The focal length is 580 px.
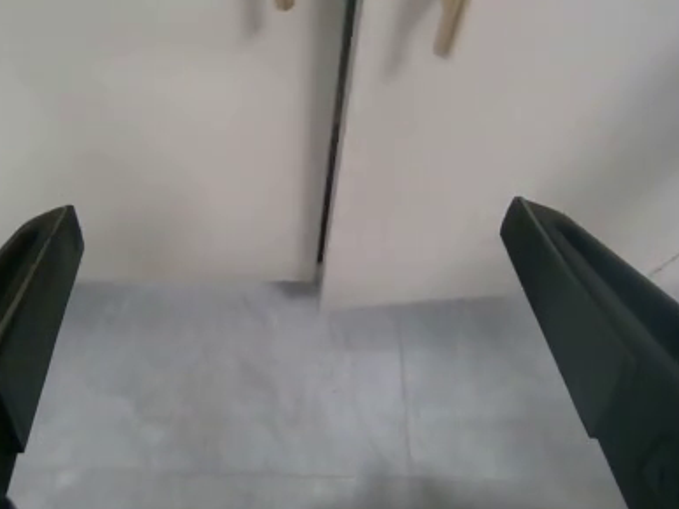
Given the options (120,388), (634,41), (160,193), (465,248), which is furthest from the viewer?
(120,388)

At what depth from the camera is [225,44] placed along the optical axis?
37.1 cm

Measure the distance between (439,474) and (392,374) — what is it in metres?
0.137

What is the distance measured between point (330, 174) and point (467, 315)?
1.342 ft

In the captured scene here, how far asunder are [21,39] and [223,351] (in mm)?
527

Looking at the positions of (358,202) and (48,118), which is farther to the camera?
(358,202)

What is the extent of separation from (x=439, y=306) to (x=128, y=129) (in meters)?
0.545

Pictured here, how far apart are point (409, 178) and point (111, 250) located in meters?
0.336

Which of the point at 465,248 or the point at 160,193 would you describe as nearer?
the point at 160,193

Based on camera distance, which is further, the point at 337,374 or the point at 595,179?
the point at 337,374

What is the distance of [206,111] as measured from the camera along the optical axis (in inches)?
16.84

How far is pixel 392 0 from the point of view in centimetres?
35.2

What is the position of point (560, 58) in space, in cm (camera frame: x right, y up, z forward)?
(14.4, 13.0, 40.6)

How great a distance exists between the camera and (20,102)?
1.317ft

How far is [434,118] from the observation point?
1.489 ft

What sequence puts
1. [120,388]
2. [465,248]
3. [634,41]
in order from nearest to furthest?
[634,41], [465,248], [120,388]

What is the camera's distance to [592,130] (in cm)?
47.7

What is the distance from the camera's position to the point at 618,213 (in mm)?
595

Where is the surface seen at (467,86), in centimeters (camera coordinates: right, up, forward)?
(8.8, 11.9, 42.5)

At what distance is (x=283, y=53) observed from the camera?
0.382m

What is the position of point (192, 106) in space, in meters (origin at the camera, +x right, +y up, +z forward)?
(-0.112, 0.111, 0.420)

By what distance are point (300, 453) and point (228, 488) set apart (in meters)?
0.101

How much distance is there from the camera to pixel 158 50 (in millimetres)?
369
